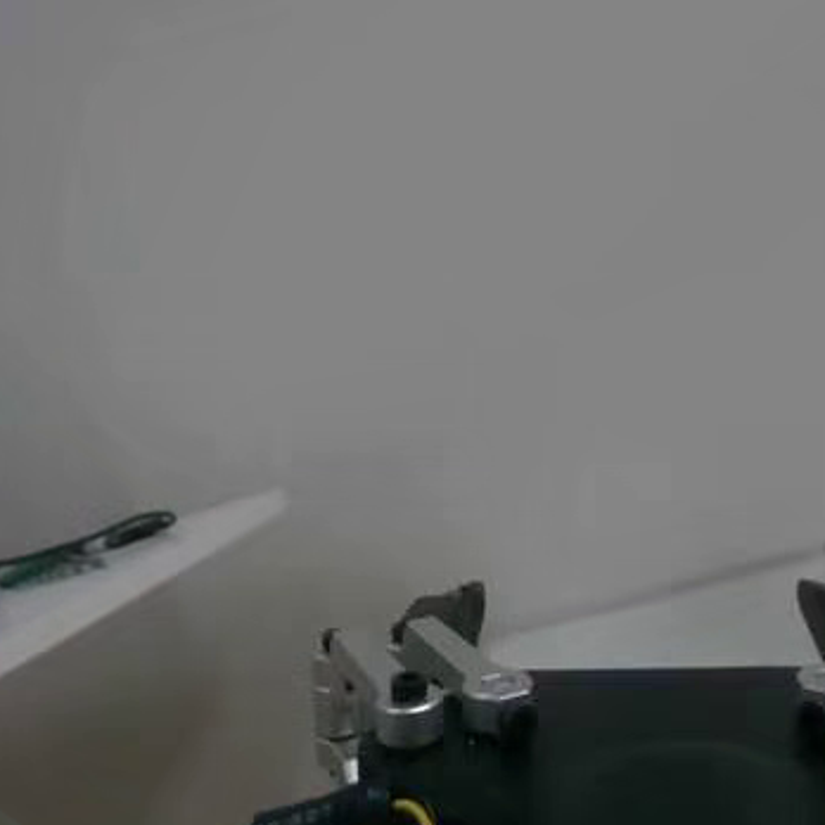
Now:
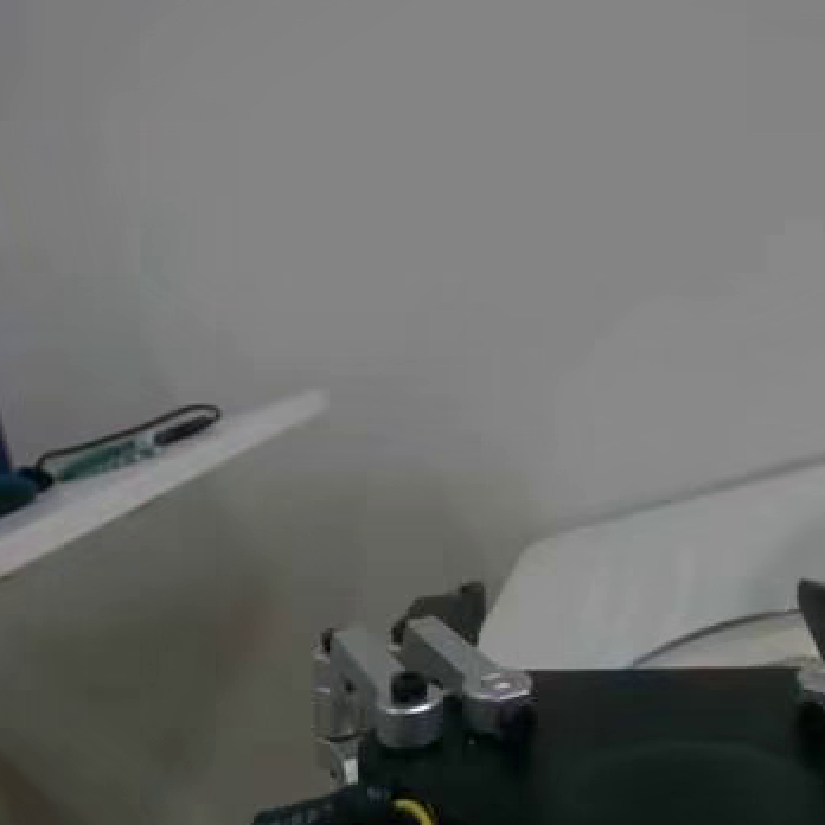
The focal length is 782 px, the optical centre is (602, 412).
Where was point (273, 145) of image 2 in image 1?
[243, 244]
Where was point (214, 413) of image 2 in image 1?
[169, 518]
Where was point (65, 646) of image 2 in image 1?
out of view
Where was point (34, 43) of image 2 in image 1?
[6, 140]
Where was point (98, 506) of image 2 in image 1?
[43, 631]
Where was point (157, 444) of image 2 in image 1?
[108, 548]
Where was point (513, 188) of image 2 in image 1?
[480, 291]
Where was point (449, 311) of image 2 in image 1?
[414, 409]
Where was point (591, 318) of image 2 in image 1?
[556, 418]
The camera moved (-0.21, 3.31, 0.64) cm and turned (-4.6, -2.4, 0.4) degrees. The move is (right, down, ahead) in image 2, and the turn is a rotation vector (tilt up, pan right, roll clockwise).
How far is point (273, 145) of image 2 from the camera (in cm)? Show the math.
In image 1: (243, 244)
Lens distortion: small
Corrected for the turn = (243, 244) rotated by (4.6, 2.4, -0.4) degrees = (274, 183)
Disparity in y = 183 - 145 = 38 px
Pixels from centre = 183 - 412 = -229 px
Depth = (focal length × move down - pixels from centre × move ahead) / disparity = (782 × 3.31 - (-229) × 0.64) / 38 = (2588.42 - (-146.56)) / 38 = 2734.98 / 38 = 72.0 cm
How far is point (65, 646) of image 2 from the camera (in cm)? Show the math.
In image 1: out of view, so can't triangulate
Depth by eye ≈ 90.0 cm
